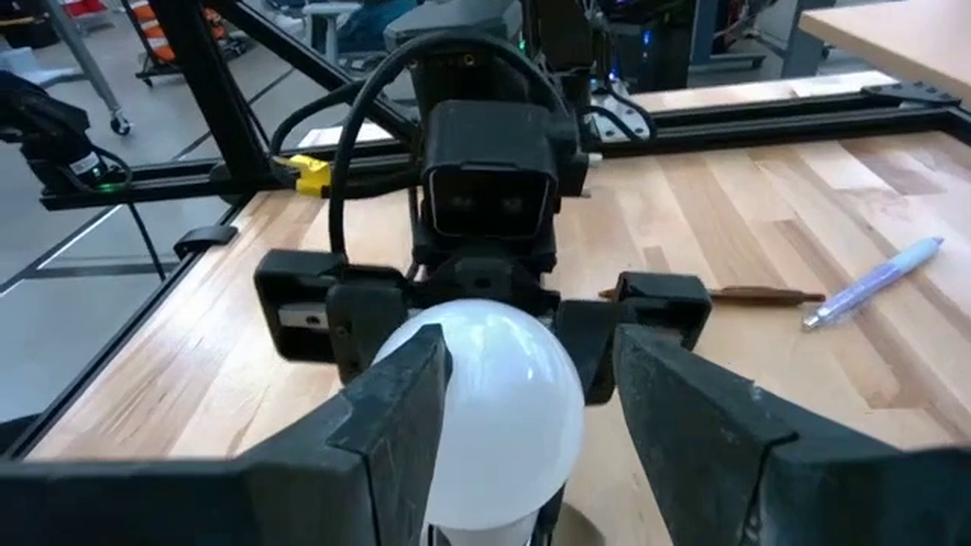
Q1. With pixel x growing to the right, is the x of the lightbulb at <510, 440> minus the x of the pen at <918, 252> negative or positive?
A1. negative

Q2. If the lightbulb at <510, 440> and the pen at <918, 252> swapped places, would the lightbulb at <510, 440> look bigger to the camera afterward?
A2. no

Q3. In 'the pen at <918, 252> is ___ the camera than the lightbulb at <510, 440>', which phrase, farther from or closer to, would make the sentence right?
A3. farther from

Q4. Were the pen at <918, 252> dragged directly toward the gripper, would it drift left or right in this view?
A4. left

